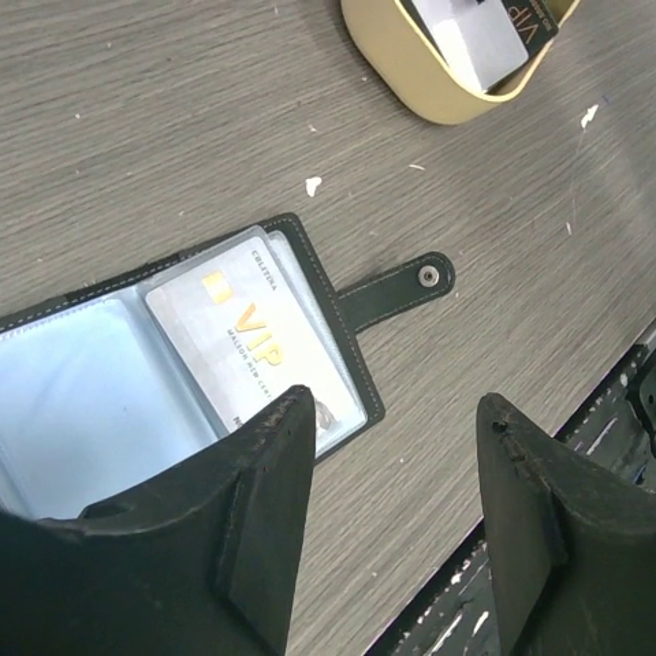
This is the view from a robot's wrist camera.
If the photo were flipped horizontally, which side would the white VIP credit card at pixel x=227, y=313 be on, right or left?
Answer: right
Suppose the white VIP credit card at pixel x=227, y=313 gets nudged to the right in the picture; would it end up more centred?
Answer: yes
